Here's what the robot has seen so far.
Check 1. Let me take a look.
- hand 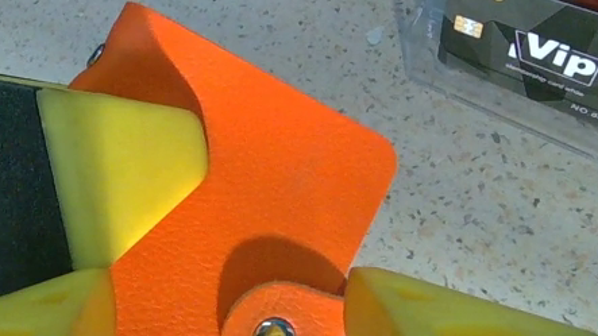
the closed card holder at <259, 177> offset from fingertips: 0.7 cm to the right, then 0.6 cm up, then 2.8 cm forward.
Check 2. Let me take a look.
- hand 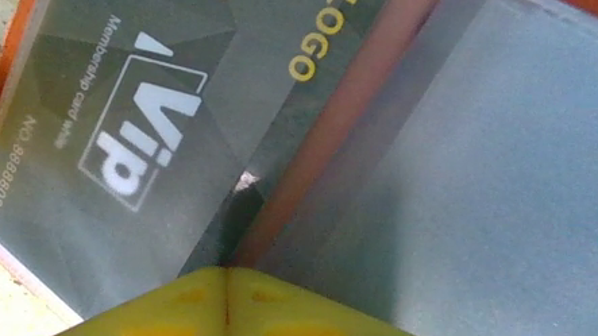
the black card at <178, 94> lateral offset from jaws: 0.8 cm to the left.
